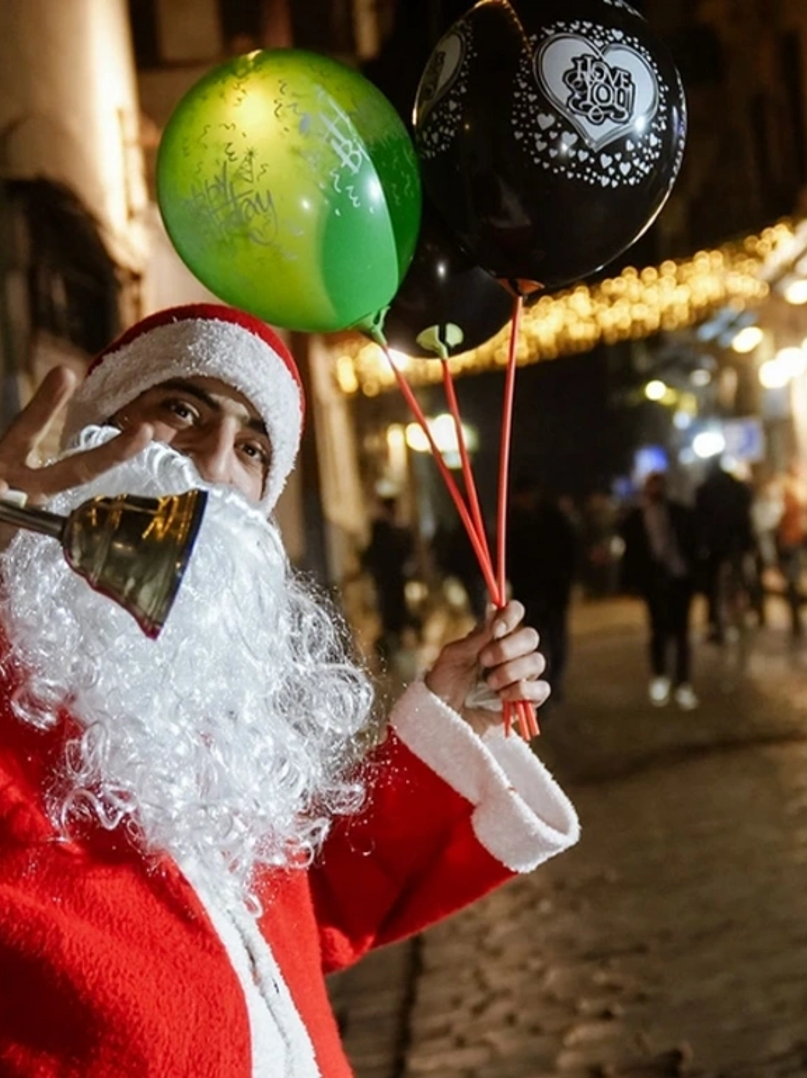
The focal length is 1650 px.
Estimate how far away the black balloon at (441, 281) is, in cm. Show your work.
Edge pixels: (435, 212), (388, 341)
Physical span ≈ 25.8 cm
Span in the image = √((435 − 388)² + (341 − 212)²) = 137 px
Depth = focal length × physical span ÷ span in the image = 1650 × 25.8 ÷ 137 = 310.7 cm
